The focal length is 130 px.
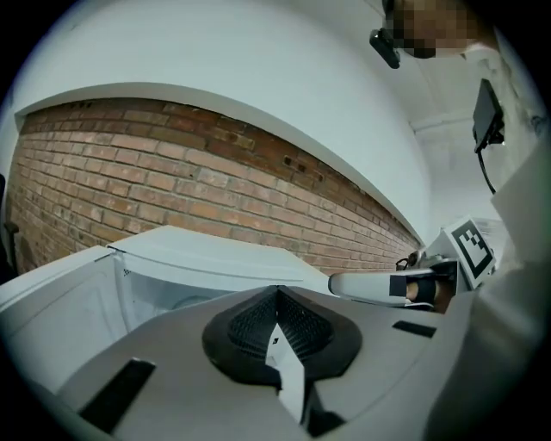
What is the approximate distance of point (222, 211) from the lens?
0.455 metres

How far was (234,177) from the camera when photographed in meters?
0.459

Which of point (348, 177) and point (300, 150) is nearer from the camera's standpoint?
point (300, 150)

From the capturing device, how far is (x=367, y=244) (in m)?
0.843

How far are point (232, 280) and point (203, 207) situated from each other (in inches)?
13.10

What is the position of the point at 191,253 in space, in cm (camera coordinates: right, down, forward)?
(-16.6, 6.2, 22.8)

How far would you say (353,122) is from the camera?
1.574ft

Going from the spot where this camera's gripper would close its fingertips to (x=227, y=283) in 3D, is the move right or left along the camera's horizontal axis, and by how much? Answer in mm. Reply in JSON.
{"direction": "left", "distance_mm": 86}

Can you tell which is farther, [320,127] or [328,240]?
[328,240]

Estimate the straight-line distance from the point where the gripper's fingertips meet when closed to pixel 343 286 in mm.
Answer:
80

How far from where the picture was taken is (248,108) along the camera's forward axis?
327mm

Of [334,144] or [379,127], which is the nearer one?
[334,144]

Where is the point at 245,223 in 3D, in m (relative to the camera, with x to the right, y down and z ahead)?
(-0.114, 0.004, 0.492)

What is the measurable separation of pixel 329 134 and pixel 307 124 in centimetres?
10.4

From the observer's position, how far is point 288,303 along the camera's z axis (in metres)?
0.085

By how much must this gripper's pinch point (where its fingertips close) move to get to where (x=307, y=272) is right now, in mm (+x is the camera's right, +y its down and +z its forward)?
(71, 70, 193)

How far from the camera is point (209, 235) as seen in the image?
1.403 feet

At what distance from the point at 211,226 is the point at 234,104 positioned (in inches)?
16.57

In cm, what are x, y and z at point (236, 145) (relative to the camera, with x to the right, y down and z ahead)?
(-15.0, -29.3, 44.5)

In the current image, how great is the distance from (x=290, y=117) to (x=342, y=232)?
2.080ft

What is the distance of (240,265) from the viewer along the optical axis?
0.807 ft

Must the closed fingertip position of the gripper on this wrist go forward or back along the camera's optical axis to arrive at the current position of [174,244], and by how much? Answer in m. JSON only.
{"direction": "forward", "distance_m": 0.129}

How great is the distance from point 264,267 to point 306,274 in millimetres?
100

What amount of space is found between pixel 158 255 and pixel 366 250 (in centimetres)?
111.1

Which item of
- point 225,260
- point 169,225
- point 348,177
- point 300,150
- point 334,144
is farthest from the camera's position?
point 348,177

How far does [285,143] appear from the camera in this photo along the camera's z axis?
1.699ft

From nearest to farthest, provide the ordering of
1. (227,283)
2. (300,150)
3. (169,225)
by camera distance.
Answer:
1. (227,283)
2. (169,225)
3. (300,150)
